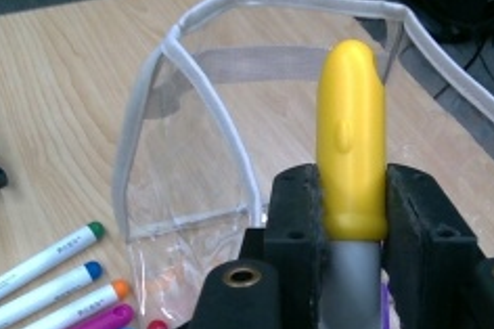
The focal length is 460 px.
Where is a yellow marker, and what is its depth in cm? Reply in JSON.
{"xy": [352, 162], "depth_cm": 10.4}
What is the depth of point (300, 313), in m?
0.075
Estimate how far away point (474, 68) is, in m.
1.687
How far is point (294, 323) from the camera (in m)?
0.075
